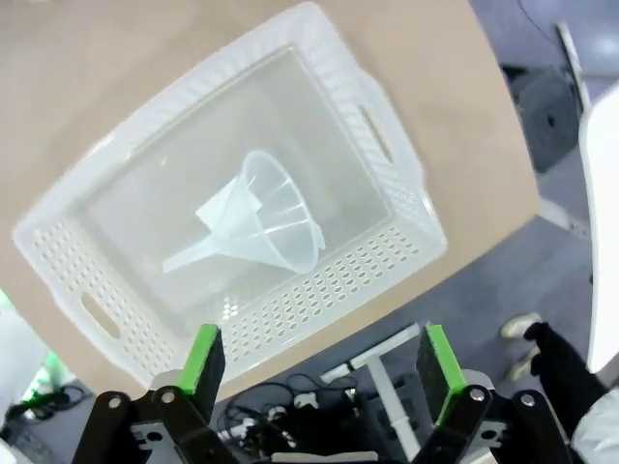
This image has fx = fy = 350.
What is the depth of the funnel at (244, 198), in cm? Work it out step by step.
Real size ≈ 9.2 cm
Edge pixels: (244, 159), (244, 259)
Size in pixels = 259 - 159 = 100 px
Distance from the camera = focal length × real size / size in pixels = 350 × 9.2 / 100 = 32.2 cm
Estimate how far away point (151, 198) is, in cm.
29.0
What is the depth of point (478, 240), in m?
0.368
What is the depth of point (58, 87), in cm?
23.7
